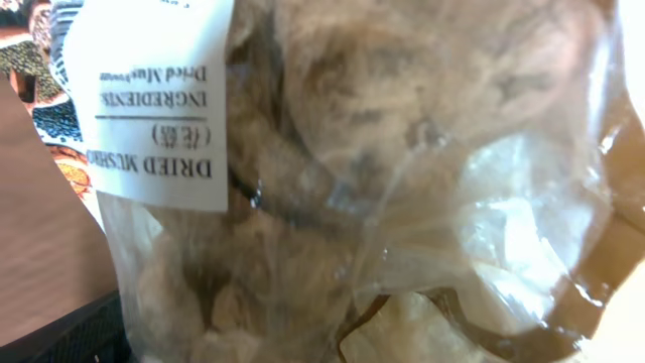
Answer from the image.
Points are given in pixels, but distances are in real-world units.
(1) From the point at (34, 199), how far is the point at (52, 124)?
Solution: about 2.4 centimeters
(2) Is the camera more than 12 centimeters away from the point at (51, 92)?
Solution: no
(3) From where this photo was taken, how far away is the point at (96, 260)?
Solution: about 9.9 centimeters
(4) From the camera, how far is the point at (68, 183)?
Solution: about 9.3 centimeters
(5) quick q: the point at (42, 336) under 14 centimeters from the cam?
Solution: yes
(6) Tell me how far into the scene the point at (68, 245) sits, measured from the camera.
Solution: about 9.8 centimeters
